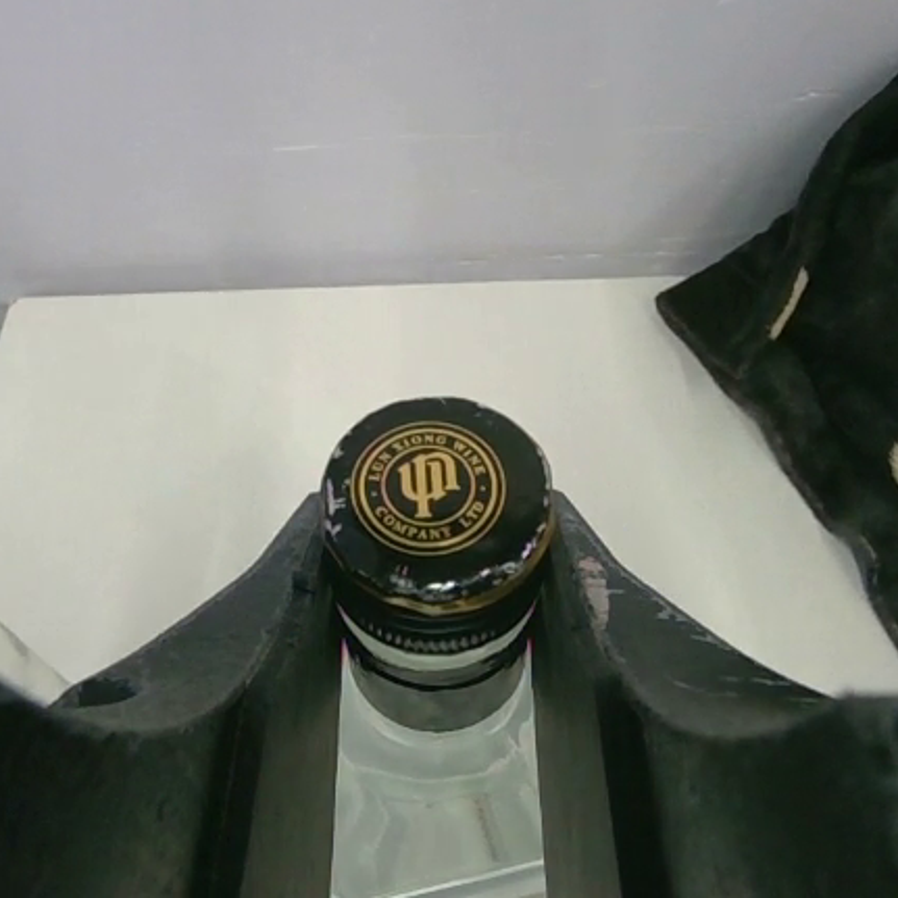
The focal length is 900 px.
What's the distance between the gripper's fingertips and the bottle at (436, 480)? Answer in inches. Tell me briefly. Measured from the fingertips, the bottle at (436, 480) is 1.8 in away.
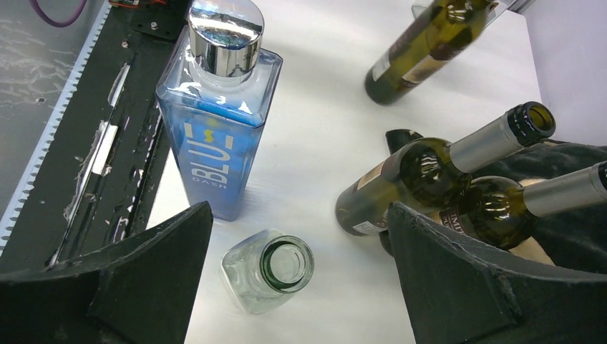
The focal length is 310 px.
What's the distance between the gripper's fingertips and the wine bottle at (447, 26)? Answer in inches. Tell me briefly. Measured from the fingertips, the wine bottle at (447, 26) is 13.8 in away.
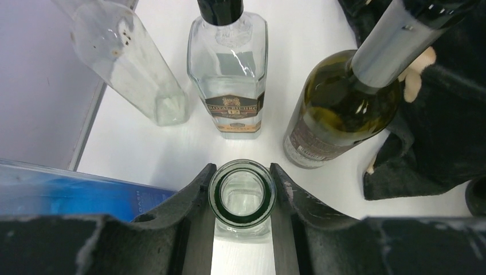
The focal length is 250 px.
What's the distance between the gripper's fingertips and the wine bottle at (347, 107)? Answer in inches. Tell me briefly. Measured from the fingertips, the wine bottle at (347, 107) is 3.5 in away.
